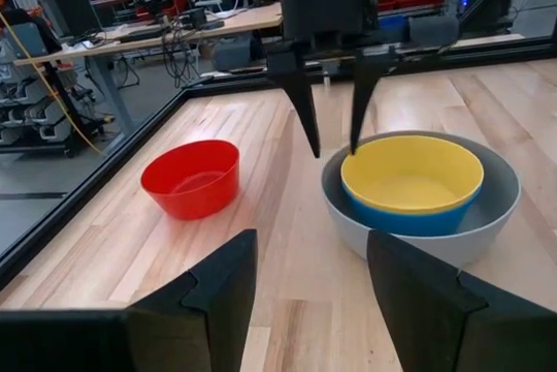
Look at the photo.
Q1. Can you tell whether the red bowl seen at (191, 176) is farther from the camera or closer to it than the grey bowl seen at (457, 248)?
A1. Farther.

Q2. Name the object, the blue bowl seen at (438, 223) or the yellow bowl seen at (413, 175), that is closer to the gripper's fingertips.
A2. The blue bowl.

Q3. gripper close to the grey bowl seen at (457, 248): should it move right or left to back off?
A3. Left.

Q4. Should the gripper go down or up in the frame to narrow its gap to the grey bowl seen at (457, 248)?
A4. Down.

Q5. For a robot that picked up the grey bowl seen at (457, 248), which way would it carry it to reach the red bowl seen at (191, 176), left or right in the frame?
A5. Left.

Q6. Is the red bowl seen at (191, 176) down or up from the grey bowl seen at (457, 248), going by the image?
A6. Up.

